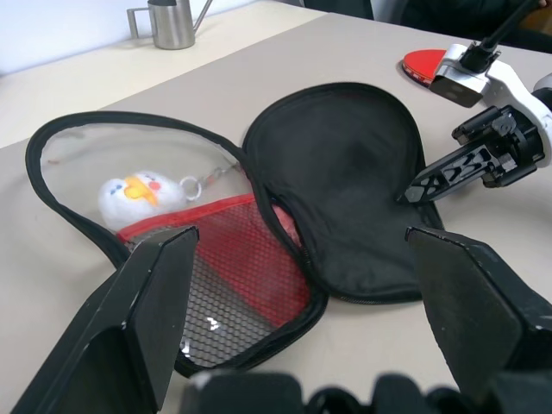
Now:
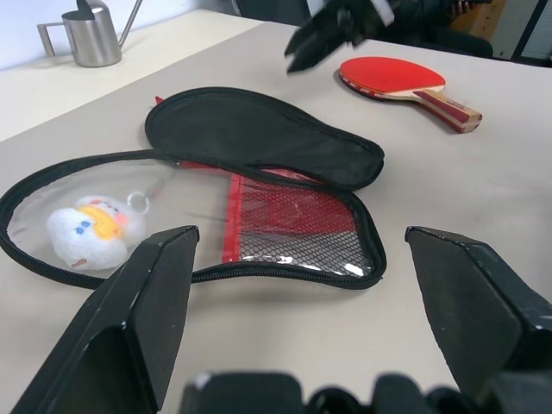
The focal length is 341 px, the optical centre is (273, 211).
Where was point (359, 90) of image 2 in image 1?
[421, 82]
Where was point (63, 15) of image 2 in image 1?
[149, 1]
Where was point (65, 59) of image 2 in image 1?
[146, 42]
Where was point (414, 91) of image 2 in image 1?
hidden
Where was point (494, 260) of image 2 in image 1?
on the gripper
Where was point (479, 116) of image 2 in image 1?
out of view
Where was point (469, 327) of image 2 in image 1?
on the gripper
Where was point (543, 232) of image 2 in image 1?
out of view
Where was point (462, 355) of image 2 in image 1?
on the gripper
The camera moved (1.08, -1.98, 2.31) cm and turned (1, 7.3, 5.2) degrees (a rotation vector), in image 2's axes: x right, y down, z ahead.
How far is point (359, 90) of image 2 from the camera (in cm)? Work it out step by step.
Same point in image 1: (421, 82)
Lens distortion: small
Without the rotation = (421, 82) rotated by (-1, -7.3, -5.2) degrees = (360, 84)
Disparity in y = 84 - 90 = -6 px, too small to triangulate
Depth ≈ 50.1 cm
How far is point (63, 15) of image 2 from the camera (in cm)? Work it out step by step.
Same point in image 1: (149, 1)
Lens distortion: too large to triangulate
Depth ≈ 55.3 cm
